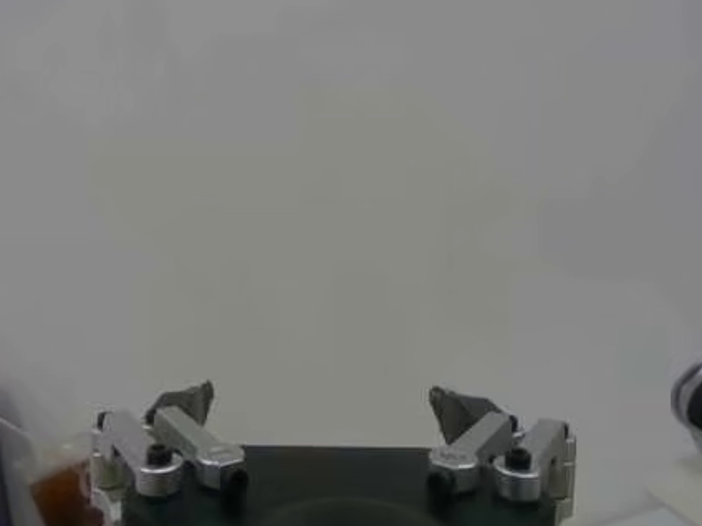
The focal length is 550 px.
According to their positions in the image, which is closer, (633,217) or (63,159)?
(633,217)

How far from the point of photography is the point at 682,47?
26.29 inches

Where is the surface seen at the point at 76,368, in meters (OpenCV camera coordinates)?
(-0.399, 0.153, 0.758)

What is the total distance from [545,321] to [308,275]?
30.1cm

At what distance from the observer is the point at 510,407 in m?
0.701

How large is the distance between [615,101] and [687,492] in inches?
19.10

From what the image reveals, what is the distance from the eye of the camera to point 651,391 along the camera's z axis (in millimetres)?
686

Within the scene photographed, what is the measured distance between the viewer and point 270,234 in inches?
28.46

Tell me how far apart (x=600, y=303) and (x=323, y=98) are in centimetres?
42.8

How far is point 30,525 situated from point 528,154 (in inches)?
33.18

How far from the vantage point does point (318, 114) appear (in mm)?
710

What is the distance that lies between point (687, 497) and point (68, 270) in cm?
74.7

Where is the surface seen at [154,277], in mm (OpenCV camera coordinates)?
(-275, 20, 741)

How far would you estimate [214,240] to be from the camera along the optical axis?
731mm

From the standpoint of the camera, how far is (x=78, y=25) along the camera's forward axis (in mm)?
731

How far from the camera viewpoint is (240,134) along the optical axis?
721 millimetres

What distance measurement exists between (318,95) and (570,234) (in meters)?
0.359

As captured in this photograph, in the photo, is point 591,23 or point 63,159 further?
point 63,159

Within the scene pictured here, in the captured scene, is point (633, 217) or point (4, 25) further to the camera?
point (4, 25)

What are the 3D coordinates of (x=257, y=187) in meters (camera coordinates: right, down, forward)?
(-0.127, -0.101, 0.722)

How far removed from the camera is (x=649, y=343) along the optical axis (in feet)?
2.241
